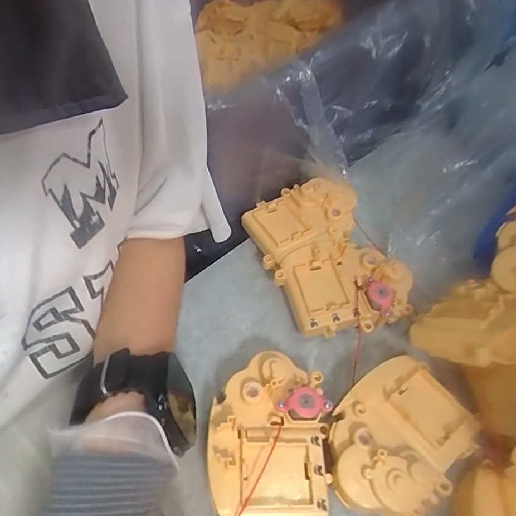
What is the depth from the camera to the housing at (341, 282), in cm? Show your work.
Opposite edges: (274, 281), (412, 281)
Real size parallel to the image plane ~ 10.8 cm
Size in pixels = 412 - 274 = 138 px
Focal length ~ 430 px
Depth = focal length * real size / size in pixels = 430 * 10.8 / 138 = 33.7 cm
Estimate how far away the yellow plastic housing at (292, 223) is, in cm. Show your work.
Opposite edges: (249, 237), (356, 196)
Real size parallel to the image plane ~ 10.0 cm
Size in pixels = sqrt((356 - 249)**2 + (237 - 196)**2) = 115 px
Depth = focal length * real size / size in pixels = 430 * 10.0 / 115 = 37.4 cm
